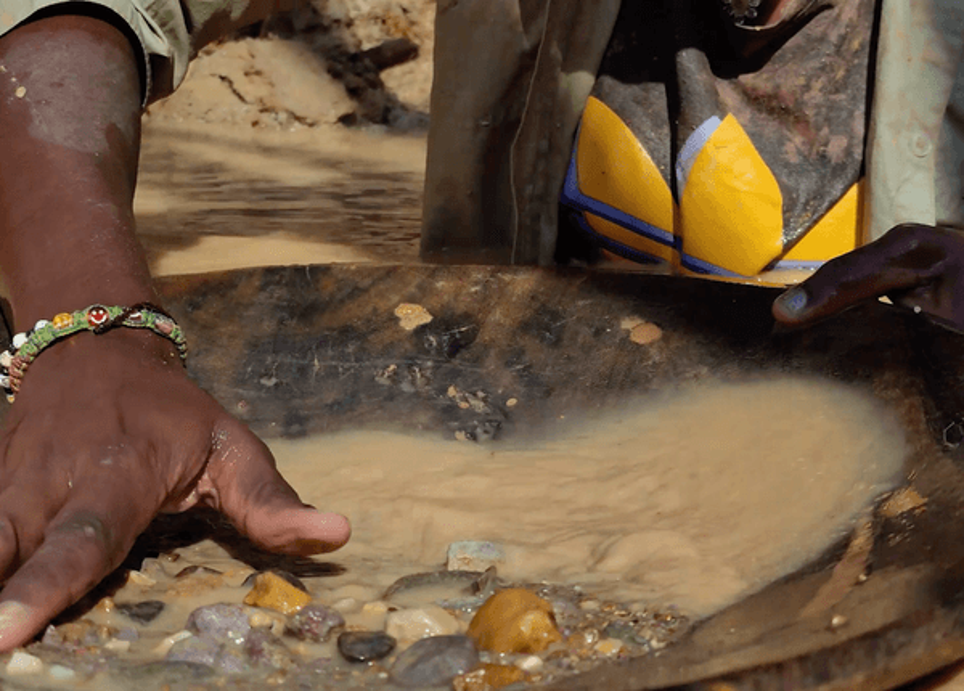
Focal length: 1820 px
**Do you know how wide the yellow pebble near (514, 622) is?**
36 mm

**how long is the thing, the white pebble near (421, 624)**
31 mm

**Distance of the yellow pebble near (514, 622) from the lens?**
761 mm

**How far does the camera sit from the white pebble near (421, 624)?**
781 mm

